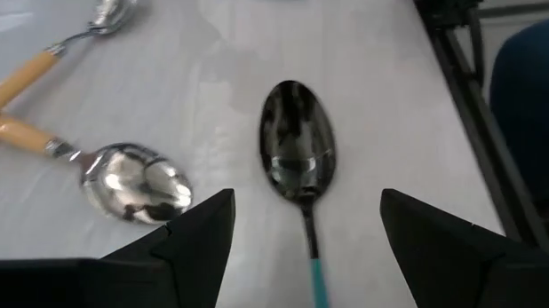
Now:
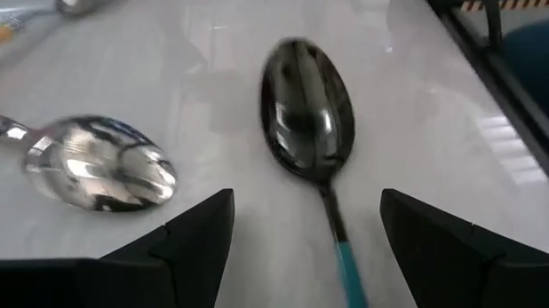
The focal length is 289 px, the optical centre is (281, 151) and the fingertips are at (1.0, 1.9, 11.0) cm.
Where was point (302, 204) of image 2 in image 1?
[287, 223]
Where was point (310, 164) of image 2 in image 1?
[294, 193]
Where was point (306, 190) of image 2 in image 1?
[291, 210]
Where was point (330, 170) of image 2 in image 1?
[310, 197]
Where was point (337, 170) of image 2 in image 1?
[317, 196]
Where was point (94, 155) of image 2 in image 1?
[126, 172]
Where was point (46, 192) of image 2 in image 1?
[95, 204]
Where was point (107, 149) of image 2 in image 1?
[135, 167]
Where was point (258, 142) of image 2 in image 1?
[256, 165]
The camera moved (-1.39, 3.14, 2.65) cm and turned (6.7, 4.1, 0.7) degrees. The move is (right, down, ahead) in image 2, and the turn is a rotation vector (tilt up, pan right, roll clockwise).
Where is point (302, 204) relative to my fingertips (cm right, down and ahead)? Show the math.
In image 1: (287, 223)
Lens distortion: small
With the camera's turn undone = (287, 223) rotated by (-6.7, -4.1, -0.7) degrees = (267, 260)
Disparity in y = 260 - 204 = 56 px
Pixels from centre = 260 - 151 = 109 px
Depth = (focal length * move down - pixels from centre * move ahead) / disparity = (289 * 3.14 - 109 * 2.65) / 56 = (907.46 - 288.85) / 56 = 618.61 / 56 = 11.0 cm
Right of the camera = (x - centre x) * depth / focal length = (302 - 281) * 11.0 / 289 = 0.8 cm
Down from the camera = (y - centre y) * depth / focal length = (204 - 151) * 11.0 / 289 = 2.0 cm
Offset = (right, down, depth) - fingertips = (0.8, 2.0, 11.0) - (1.0, 1.9, 11.0) = (-0.2, 0.1, 0.0) cm
Would the fingertips close on that exact spot? yes
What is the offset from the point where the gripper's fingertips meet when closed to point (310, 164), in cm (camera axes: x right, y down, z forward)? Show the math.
In image 1: (294, 193)
Lens distortion: small
With the camera's turn undone = (294, 193) rotated by (-6.7, -4.1, -0.7) degrees = (274, 228)
Disparity in y = 228 - 164 = 64 px
Pixels from centre = 228 - 151 = 77 px
Depth = (focal length * move down - pixels from centre * move ahead) / disparity = (289 * 3.14 - 77 * 2.65) / 64 = (907.46 - 204.05) / 64 = 703.41 / 64 = 11.0 cm
Right of the camera = (x - centre x) * depth / focal length = (310 - 281) * 11.0 / 289 = 1.1 cm
Down from the camera = (y - centre y) * depth / focal length = (164 - 151) * 11.0 / 289 = 0.5 cm
Offset = (right, down, depth) - fingertips = (1.1, 0.5, 11.0) - (1.0, 1.9, 11.0) = (0.1, -1.4, 0.0) cm
Would the fingertips close on that exact spot? maybe
